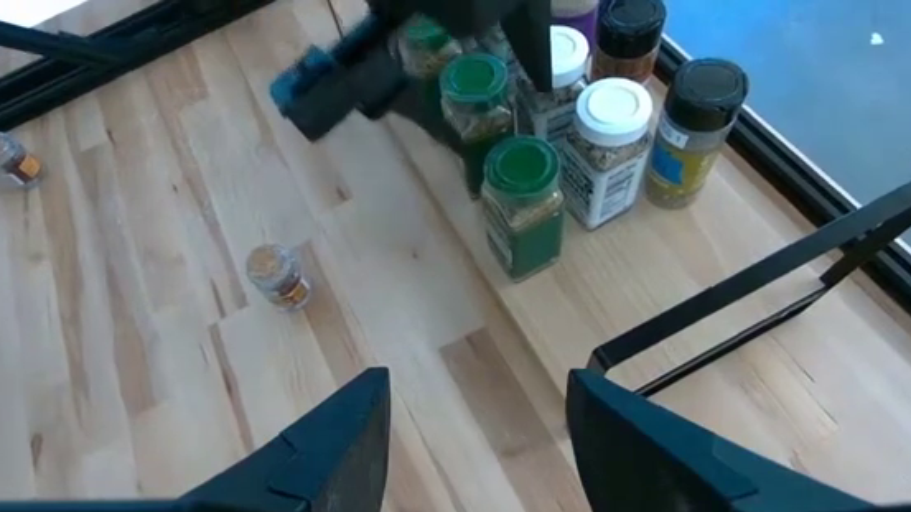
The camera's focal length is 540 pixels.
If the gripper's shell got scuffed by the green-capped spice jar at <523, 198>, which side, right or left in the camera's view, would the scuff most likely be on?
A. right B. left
A
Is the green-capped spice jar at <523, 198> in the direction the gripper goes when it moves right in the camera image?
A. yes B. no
A
